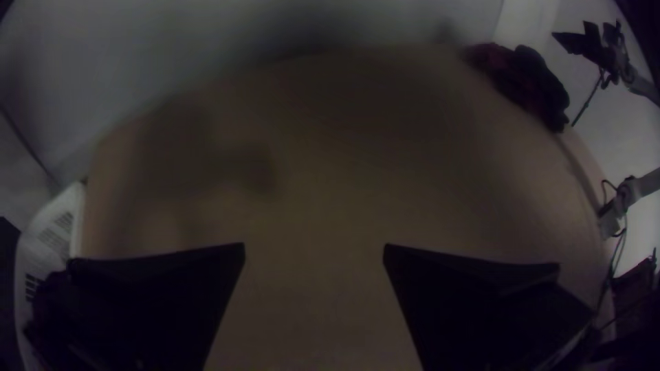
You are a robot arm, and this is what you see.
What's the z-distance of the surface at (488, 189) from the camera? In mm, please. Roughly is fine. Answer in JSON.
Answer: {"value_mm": 268}
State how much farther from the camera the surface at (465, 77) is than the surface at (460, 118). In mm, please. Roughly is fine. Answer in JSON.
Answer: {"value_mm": 86}
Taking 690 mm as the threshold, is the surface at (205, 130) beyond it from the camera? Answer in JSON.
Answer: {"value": false}
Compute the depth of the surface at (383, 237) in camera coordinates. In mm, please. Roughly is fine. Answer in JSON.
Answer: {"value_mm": 240}
